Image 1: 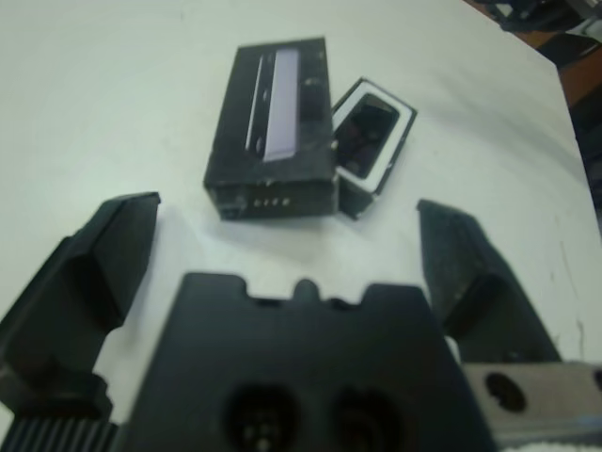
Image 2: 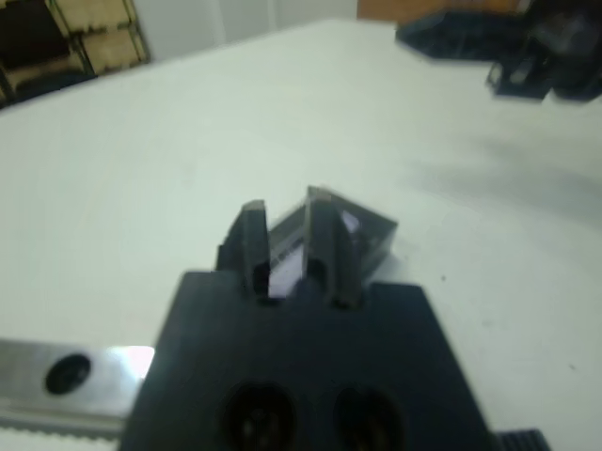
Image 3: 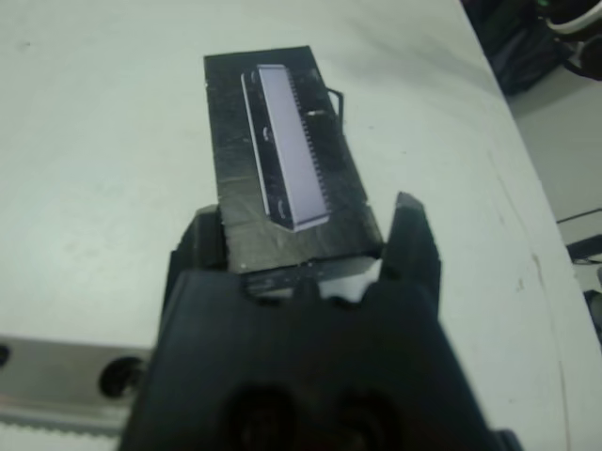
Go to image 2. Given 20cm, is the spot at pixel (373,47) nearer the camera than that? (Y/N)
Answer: N
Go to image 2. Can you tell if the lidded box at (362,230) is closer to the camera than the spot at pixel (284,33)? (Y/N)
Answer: Y
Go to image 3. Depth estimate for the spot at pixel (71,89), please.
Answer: From the lens, the spot at pixel (71,89) is about 15.2cm away.
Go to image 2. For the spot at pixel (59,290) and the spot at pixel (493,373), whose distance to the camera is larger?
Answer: Comparing the spot at pixel (59,290) with the spot at pixel (493,373), the object at greater depth is the spot at pixel (59,290).
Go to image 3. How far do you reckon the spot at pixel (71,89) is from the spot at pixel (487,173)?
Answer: The 3D distance between the spot at pixel (71,89) and the spot at pixel (487,173) comes to 29.6cm.
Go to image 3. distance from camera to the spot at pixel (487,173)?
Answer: The spot at pixel (487,173) lies at roughly 22.7cm from the camera.
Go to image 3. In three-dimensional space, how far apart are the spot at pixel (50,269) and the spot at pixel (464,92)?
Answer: Measured in 3D, the distance from the spot at pixel (50,269) to the spot at pixel (464,92) is 36.6cm.
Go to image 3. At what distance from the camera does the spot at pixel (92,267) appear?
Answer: The estimated depth of the spot at pixel (92,267) from the camera is 11.3cm.
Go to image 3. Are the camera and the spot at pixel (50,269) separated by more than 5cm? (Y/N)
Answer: Y
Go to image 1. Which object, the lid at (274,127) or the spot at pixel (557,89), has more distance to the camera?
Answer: Of the lid at (274,127) and the spot at pixel (557,89), the one farther from the camera is the spot at pixel (557,89).
